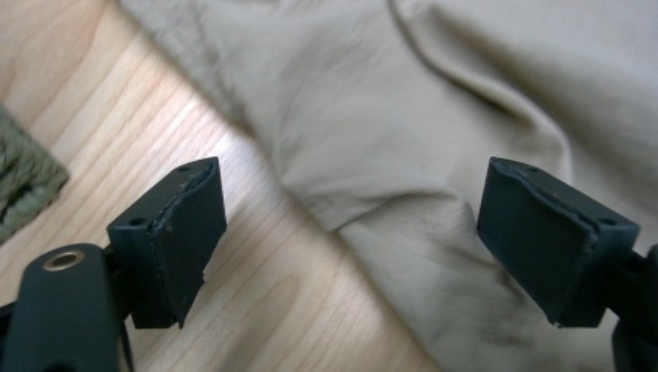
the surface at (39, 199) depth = 0.10 meters
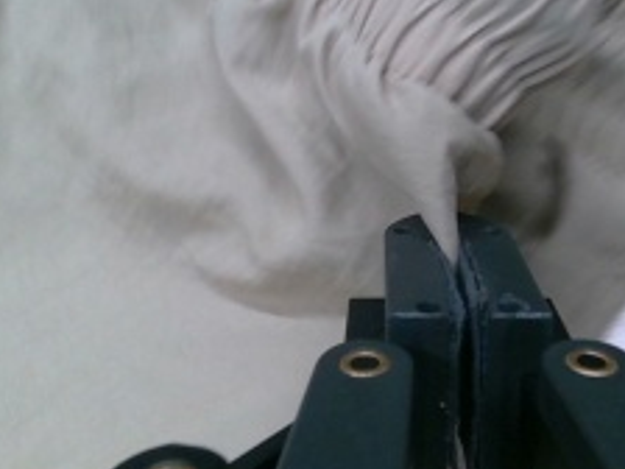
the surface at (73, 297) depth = 0.18 meters
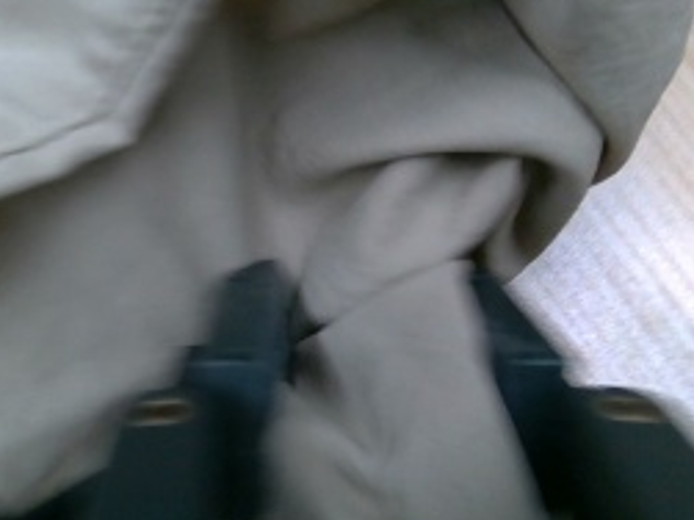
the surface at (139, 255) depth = 0.10 meters
